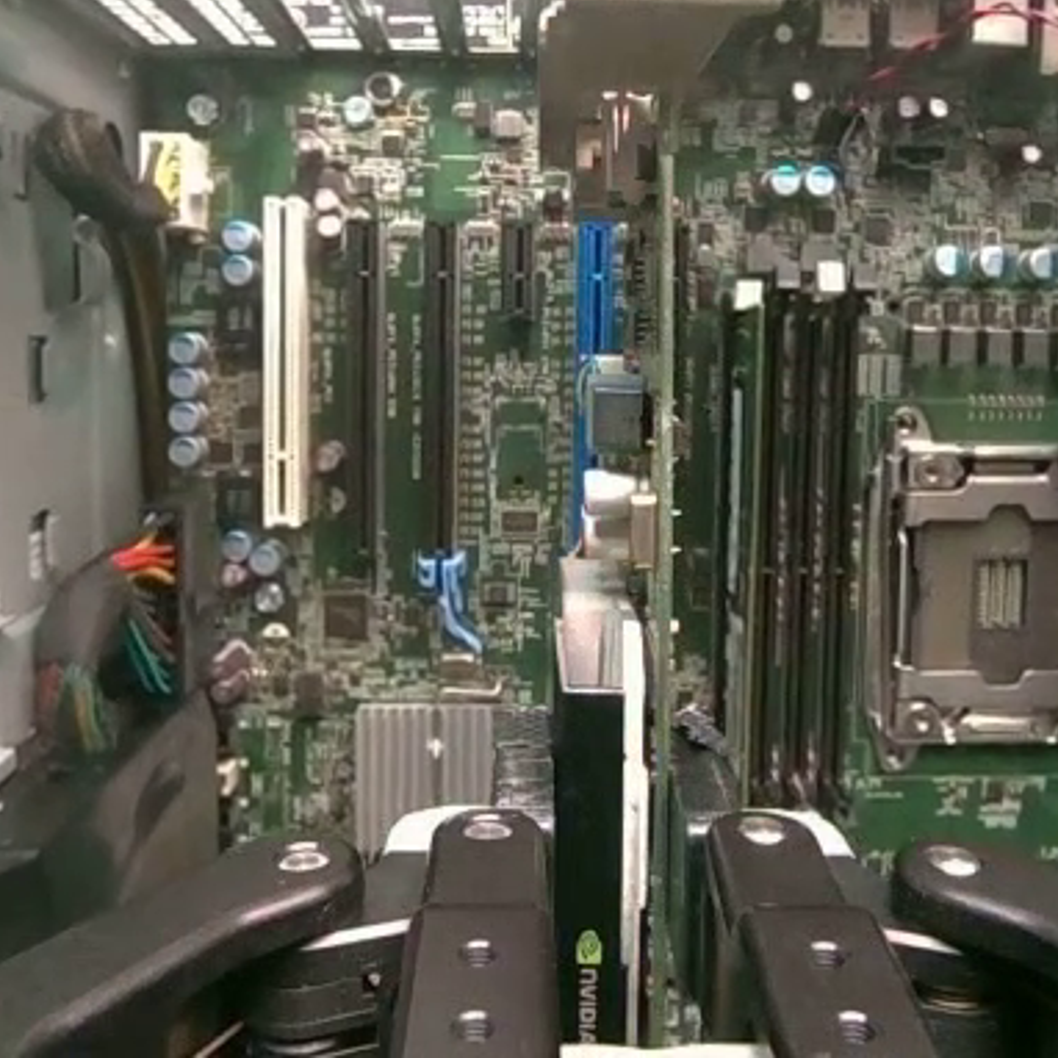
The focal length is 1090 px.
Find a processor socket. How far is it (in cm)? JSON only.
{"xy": [995, 599], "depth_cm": 30.5}
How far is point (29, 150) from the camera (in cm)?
23.0
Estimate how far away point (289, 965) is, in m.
0.093
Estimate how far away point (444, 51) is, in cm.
28.7
